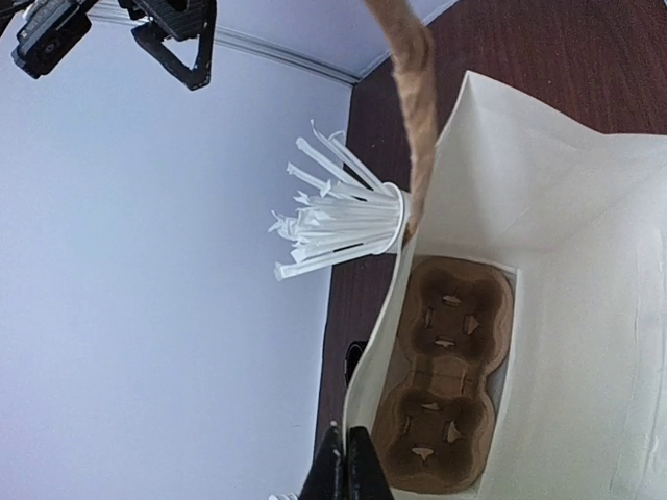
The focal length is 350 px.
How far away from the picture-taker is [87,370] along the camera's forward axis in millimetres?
550

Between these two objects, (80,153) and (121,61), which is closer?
(80,153)

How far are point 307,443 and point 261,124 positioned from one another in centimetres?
75.3

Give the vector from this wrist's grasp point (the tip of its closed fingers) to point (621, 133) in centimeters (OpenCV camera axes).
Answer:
(26.9, -17.5, 15.7)

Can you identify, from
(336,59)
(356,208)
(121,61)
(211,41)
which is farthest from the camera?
(336,59)

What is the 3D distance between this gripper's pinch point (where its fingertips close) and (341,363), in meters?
0.604

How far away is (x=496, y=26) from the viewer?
40.5cm

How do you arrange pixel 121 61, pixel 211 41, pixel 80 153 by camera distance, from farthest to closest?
pixel 121 61 > pixel 80 153 > pixel 211 41

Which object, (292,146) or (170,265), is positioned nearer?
(170,265)

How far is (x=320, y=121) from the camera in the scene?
82.3 cm

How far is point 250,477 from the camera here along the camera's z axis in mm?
681

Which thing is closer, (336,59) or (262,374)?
(262,374)

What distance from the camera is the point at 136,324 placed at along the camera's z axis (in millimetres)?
607

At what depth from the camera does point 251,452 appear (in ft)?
2.260

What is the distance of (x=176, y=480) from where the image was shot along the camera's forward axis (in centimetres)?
60.5

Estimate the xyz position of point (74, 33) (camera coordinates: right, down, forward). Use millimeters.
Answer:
(-173, -147, 148)

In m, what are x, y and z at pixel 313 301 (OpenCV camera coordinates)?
(-0.066, 0.092, 0.783)

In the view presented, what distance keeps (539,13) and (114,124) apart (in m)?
0.793

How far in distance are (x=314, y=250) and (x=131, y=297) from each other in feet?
1.597

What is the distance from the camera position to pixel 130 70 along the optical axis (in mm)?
615

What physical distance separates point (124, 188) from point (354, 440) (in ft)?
2.359

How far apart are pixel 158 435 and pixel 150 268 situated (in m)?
0.352

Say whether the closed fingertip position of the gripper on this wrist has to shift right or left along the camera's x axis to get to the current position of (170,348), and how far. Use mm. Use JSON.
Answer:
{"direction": "left", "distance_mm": 348}

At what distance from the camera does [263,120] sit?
75.6 cm

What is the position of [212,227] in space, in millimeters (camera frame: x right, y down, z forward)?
(-271, -68, 693)

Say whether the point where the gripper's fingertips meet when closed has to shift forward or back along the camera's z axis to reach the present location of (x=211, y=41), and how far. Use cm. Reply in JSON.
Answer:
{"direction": "forward", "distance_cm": 10.8}

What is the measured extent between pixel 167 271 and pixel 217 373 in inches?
9.21
